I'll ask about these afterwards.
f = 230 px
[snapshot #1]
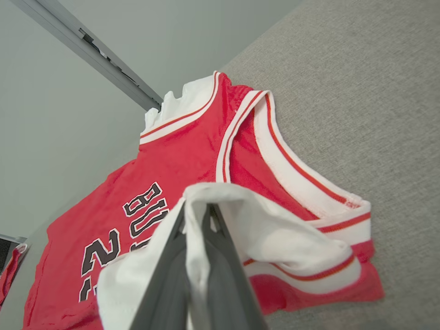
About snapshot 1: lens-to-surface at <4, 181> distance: 73.3 cm
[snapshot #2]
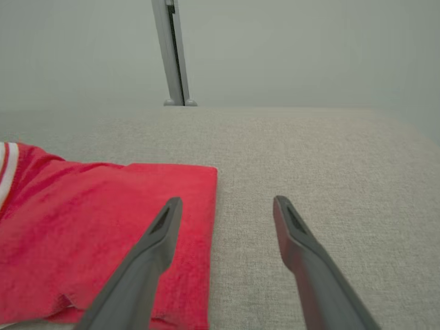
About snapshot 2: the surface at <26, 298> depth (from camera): 13.7 cm
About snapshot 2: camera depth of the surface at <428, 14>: 53.0 cm
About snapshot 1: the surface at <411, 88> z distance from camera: 16.0 cm
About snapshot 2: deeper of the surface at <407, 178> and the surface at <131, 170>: The surface at <407, 178>
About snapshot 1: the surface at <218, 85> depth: 25.3 cm
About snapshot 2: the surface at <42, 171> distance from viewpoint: 20.7 cm
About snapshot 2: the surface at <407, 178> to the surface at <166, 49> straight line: 63.9 cm
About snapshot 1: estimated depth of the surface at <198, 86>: 28.1 cm
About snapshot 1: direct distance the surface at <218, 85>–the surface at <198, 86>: 3.9 cm
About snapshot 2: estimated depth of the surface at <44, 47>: 66.1 cm
